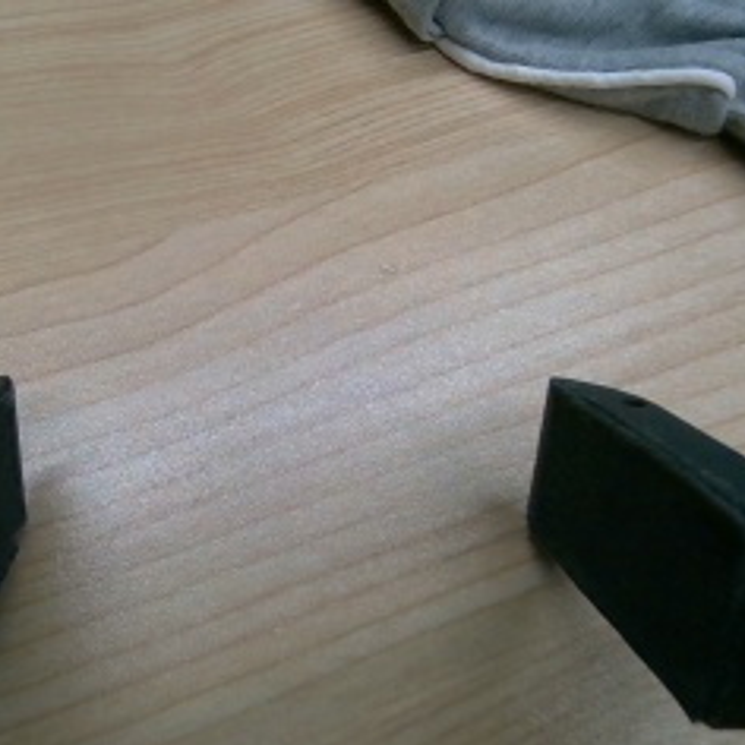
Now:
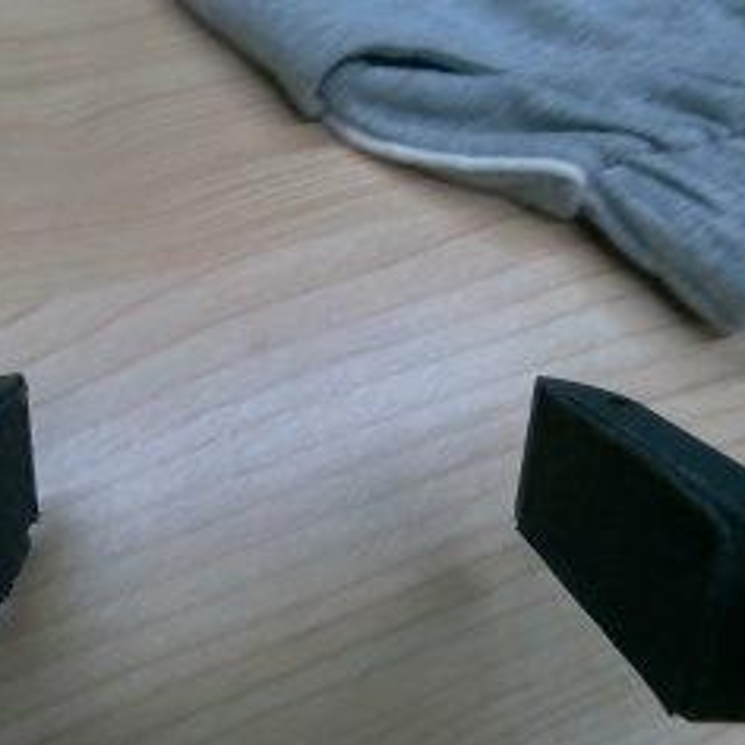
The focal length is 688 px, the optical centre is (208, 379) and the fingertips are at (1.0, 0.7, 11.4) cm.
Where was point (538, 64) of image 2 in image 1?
out of view
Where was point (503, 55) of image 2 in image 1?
out of view
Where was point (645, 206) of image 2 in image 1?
out of view
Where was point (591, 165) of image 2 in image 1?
[743, 73]
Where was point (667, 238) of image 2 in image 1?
out of view
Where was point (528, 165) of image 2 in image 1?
[671, 76]
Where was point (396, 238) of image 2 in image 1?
[525, 161]
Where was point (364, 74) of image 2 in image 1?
out of view
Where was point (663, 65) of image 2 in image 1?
out of view
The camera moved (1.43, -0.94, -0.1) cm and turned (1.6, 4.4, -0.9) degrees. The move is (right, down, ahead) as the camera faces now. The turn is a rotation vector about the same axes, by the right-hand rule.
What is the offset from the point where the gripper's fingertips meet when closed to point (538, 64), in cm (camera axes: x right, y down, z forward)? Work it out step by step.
Same point in image 1: out of view, so can't triangulate
Depth ≈ 15.9 cm
Right of the camera = (x − centre x) × depth / focal length = (538 − 208) × 15.9 / 688 = 7.6 cm
Down from the camera = (y − centre y) × depth / focal length = (64 − 379) × 15.9 / 688 = -7.3 cm
From the fingertips = (right, down, depth) − fingertips = (7.6, -7.3, 15.9) − (1.0, 0.7, 11.4) = (6.6, -8.0, 4.5) cm
Between the fingers? no
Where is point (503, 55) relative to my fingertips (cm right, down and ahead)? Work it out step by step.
Same point in image 1: out of view, so can't triangulate
Depth ≈ 15.9 cm
Right of the camera = (x − centre x) × depth / focal length = (503 − 208) × 15.9 / 688 = 6.8 cm
Down from the camera = (y − centre y) × depth / focal length = (55 − 379) × 15.9 / 688 = -7.5 cm
From the fingertips = (right, down, depth) − fingertips = (6.8, -7.5, 15.9) − (1.0, 0.7, 11.4) = (5.8, -8.2, 4.5) cm
Between the fingers? no
